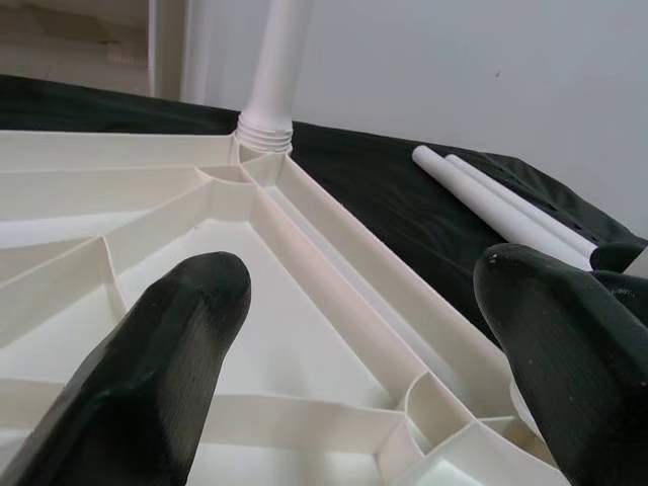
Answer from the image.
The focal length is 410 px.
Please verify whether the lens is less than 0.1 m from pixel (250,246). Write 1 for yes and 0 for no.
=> 0
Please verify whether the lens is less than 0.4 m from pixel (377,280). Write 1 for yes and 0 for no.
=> 1
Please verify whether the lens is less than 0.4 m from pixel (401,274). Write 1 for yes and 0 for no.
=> 1
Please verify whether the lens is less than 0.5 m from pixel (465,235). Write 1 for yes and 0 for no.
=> 1
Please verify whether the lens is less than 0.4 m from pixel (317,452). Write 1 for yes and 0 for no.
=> 1
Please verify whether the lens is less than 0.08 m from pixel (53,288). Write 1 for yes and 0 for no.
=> 0
